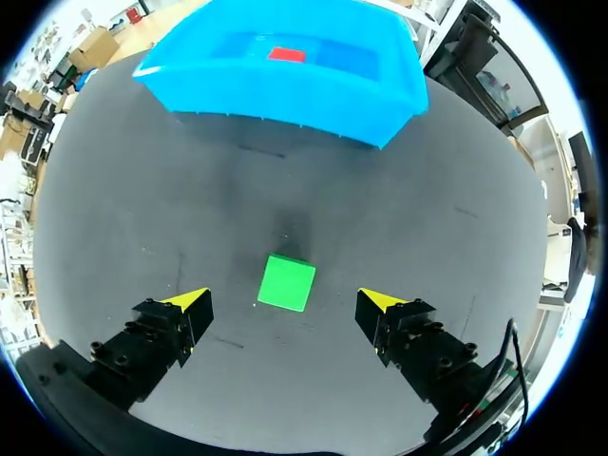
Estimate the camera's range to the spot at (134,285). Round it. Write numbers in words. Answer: Fourteen centimetres
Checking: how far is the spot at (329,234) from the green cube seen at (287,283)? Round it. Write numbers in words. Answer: Five centimetres
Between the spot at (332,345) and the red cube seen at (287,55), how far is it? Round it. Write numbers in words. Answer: Twenty-four centimetres
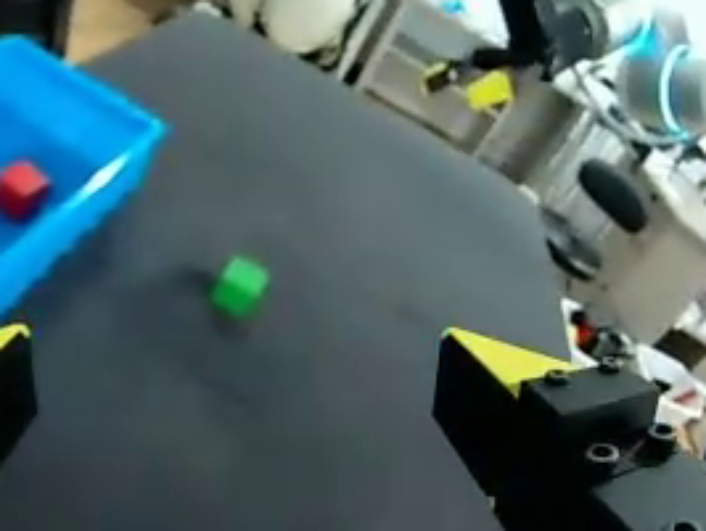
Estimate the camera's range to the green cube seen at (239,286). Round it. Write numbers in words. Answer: Forty-one centimetres
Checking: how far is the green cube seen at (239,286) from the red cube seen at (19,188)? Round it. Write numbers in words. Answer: Eighteen centimetres
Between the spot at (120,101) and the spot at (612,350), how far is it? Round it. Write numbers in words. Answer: One hundred ninety-six centimetres
